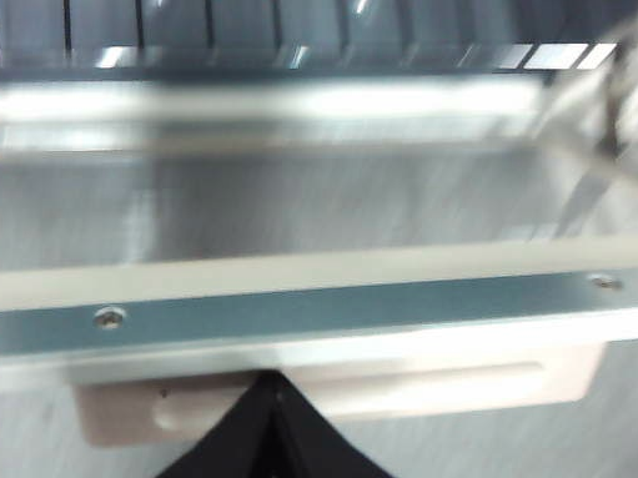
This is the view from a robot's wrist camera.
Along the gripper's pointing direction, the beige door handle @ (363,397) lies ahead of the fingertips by 2.8 cm.
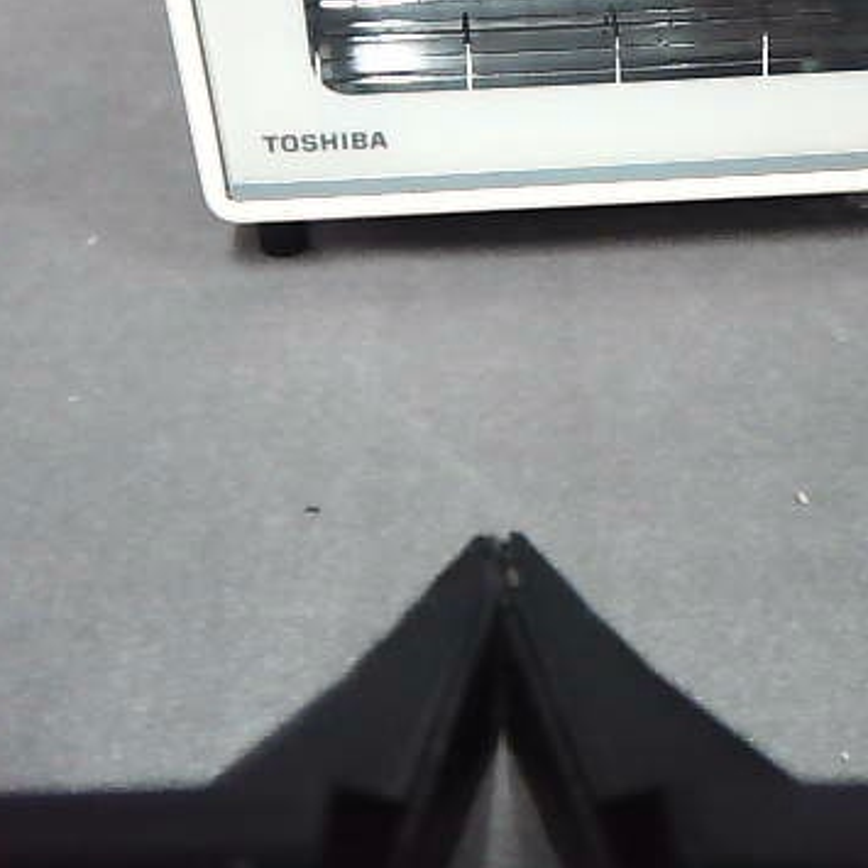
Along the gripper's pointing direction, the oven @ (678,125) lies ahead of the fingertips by 27.3 cm.
